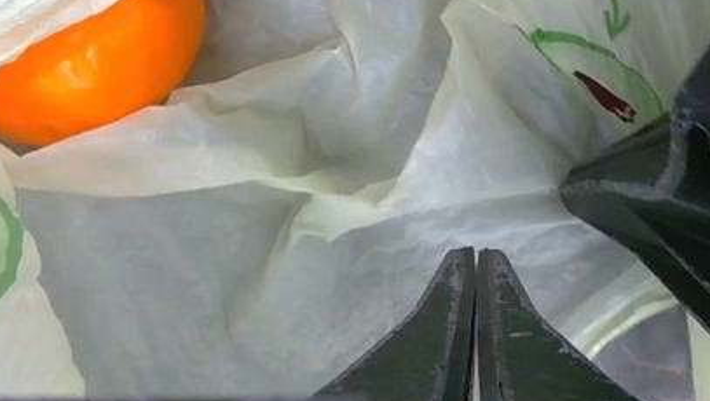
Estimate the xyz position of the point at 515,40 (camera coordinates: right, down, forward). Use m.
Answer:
(0.045, -0.045, 0.207)

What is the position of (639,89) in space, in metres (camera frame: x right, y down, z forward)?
(0.072, -0.028, 0.183)

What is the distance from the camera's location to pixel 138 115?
209 millimetres

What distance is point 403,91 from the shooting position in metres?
0.218

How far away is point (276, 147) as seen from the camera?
21.8 cm

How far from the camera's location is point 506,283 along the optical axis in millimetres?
121

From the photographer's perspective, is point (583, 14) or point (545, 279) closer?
point (583, 14)

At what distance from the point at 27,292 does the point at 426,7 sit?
12.6 cm

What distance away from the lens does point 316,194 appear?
21.2 cm

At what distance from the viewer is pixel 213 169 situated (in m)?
0.210

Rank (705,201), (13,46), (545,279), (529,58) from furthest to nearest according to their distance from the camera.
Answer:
(545,279) > (529,58) > (13,46) > (705,201)

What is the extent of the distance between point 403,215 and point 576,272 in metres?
0.056

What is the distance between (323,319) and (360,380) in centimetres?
15.6

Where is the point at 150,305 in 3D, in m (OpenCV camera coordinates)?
(-0.061, 0.032, 0.248)

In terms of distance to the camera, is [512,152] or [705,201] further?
[512,152]

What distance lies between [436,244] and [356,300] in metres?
0.031

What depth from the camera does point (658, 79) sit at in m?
0.180

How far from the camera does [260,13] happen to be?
0.773ft

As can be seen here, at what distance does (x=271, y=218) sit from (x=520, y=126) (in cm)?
8.3

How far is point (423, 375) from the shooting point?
0.086m

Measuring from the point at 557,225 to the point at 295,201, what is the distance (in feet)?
0.264

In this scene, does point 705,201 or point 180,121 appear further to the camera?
point 180,121

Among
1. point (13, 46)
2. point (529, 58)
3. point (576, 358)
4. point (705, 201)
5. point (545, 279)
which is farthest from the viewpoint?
point (545, 279)
